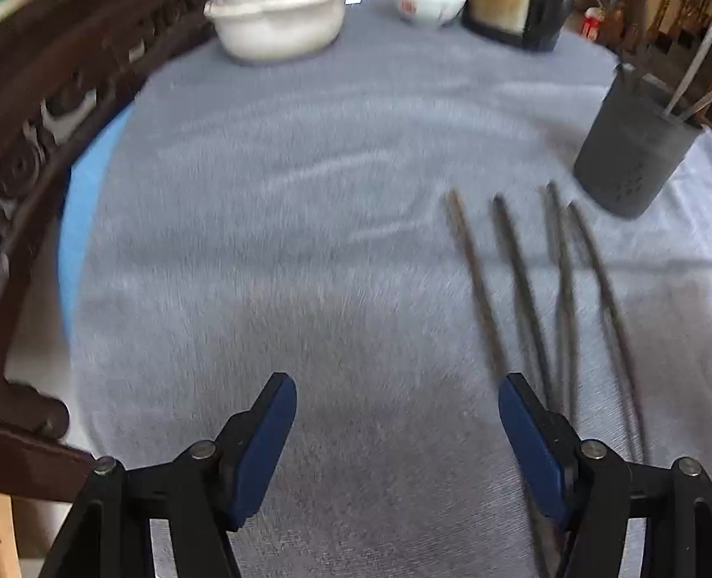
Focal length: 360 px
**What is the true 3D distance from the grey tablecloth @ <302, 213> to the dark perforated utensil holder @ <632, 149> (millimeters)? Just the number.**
229

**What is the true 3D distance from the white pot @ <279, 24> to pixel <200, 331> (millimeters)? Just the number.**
324

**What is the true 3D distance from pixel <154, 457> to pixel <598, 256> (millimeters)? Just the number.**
294

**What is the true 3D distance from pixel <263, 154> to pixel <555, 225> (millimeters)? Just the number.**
222

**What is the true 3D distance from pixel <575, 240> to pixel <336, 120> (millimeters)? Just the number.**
212

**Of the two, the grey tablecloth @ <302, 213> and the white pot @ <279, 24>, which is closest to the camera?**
grey tablecloth

